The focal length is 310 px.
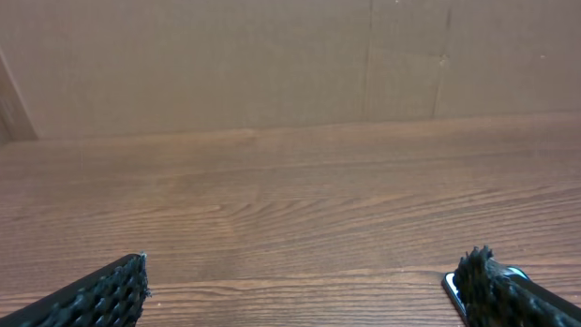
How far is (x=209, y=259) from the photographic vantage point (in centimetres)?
32.1

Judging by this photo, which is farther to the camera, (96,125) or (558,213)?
(96,125)

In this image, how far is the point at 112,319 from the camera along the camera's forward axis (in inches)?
3.23

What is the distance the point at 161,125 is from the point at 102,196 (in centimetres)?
21.7

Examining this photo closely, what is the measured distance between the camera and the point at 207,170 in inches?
18.84

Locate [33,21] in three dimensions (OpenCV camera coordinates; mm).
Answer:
(-436, -242, 518)

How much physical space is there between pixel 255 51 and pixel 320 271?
0.409 meters

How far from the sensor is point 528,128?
0.551 m

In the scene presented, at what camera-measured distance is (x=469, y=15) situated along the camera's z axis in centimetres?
53.5

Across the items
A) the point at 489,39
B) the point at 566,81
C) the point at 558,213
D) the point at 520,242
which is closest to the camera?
the point at 520,242

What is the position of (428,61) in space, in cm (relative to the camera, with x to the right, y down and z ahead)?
(26.2, -19.3, 57.0)

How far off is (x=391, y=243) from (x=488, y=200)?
157mm

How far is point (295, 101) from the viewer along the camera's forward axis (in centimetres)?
59.7

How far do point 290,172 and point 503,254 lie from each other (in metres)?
0.278

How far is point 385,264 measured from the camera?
302 mm

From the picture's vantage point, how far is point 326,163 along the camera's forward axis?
1.577 feet

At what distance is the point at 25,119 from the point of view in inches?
23.53

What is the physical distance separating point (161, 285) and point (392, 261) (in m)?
0.228

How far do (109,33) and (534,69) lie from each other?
0.795 meters

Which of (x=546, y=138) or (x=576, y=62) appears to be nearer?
(x=546, y=138)

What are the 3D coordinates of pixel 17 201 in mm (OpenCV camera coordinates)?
(-386, 54, 431)

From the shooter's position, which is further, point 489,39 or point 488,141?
point 489,39

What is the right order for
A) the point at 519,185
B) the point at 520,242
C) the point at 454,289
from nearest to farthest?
the point at 454,289 → the point at 520,242 → the point at 519,185
